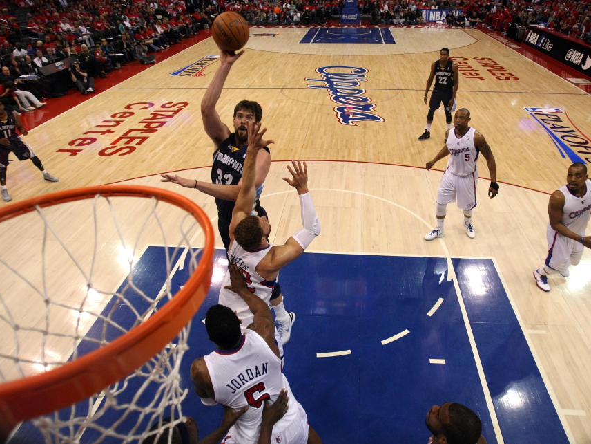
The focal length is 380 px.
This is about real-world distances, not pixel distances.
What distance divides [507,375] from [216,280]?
328cm

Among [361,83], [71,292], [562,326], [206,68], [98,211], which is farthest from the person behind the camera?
[206,68]

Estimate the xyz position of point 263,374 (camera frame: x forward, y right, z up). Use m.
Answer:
(2.32, -0.20, -0.93)

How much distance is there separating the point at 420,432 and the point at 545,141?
7.37m

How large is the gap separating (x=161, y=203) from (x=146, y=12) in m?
18.0

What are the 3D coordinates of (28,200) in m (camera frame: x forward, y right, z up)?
(2.40, -1.67, 0.14)

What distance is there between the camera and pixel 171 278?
4748mm

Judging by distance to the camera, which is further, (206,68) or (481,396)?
(206,68)

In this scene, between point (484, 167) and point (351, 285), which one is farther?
point (484, 167)

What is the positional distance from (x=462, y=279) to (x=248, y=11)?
2373cm

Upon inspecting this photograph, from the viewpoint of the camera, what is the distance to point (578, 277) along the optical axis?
179 inches

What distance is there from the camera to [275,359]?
2.37m

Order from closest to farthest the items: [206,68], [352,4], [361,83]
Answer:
[361,83] < [206,68] < [352,4]

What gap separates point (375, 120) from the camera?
9339 mm

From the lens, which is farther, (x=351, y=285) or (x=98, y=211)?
(x=98, y=211)

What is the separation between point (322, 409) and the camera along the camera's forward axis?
3.36m

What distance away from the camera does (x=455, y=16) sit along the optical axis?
69.8 ft

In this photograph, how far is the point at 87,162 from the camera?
786cm

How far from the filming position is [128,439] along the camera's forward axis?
185 cm

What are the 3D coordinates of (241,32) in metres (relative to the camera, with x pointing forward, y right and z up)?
(3.87, -0.54, 1.93)

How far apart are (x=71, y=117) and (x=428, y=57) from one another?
12700 mm

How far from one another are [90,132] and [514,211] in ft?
30.7

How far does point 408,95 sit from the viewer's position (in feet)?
36.1
